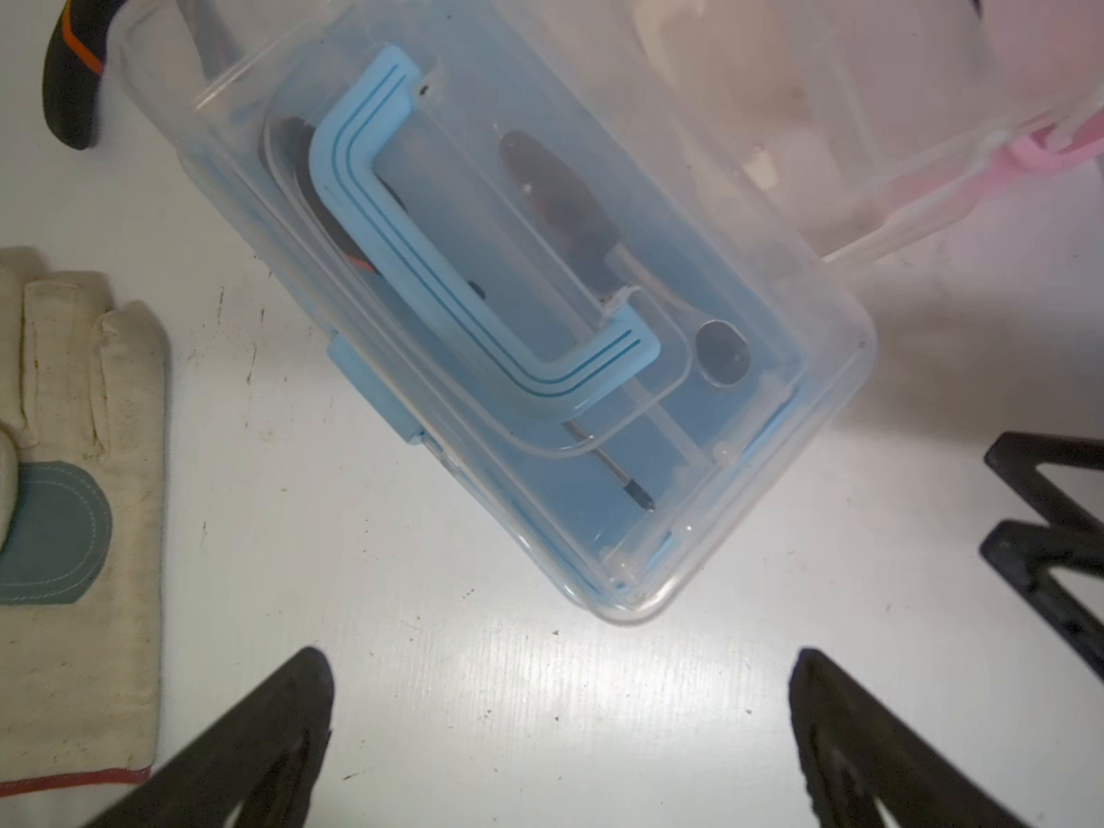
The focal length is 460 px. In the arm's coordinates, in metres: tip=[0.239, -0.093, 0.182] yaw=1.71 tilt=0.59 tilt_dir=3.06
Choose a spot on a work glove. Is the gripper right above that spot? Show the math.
Work glove: pixel (30, 502)
Going straight down, the gripper lands at: (517, 537)
Gap right in the image ≈ -0.255 m
Gap up in the image ≈ 0.022 m
Image right, in the arm's axes = (cos(yaw), sin(yaw)) = (cos(1.71), sin(1.71)) = (-0.139, 0.990)
Image up, in the arm's axes = (-sin(yaw), cos(yaw)) = (-0.990, -0.139)
Move = gap right × image right + gap up × image up = -0.255 × (-0.139, 0.990) + 0.022 × (-0.990, -0.139) = (0.014, -0.256) m
New position = tip + move = (0.239, -0.093) + (0.014, -0.256) = (0.253, -0.349) m
Distance to move = √(0.014² + (-0.256)²) = 0.256 m
Lined up (within 0.02 m)? 0.256 ≥ 0.02, so no
